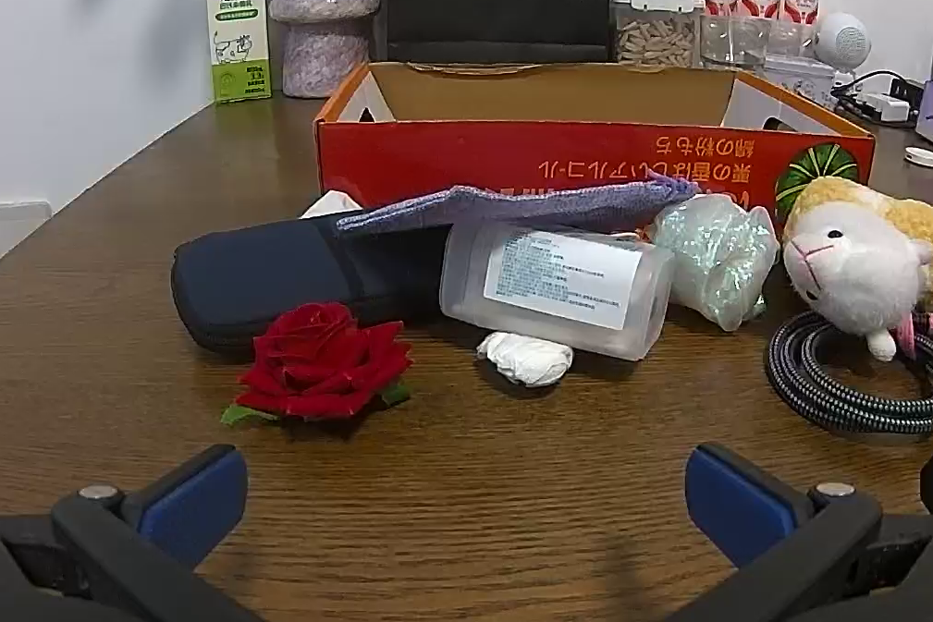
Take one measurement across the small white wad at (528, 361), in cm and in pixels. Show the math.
Real size ≈ 3.6 cm
Edges: (477, 350), (567, 370)
Apparent size = √((567 - 477)² + (370 - 350)²) = 92 px
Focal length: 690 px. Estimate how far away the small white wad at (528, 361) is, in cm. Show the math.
Distance from the camera = focal length × real size / apparent size = 690 × 3.6 / 92 = 27.0 cm
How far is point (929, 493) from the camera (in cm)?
14.6
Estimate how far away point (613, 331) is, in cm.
25.2
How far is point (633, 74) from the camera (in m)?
0.570
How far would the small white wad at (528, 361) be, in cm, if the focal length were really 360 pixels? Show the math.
Distance from the camera = focal length × real size / apparent size = 360 × 3.6 / 92 = 14.1 cm
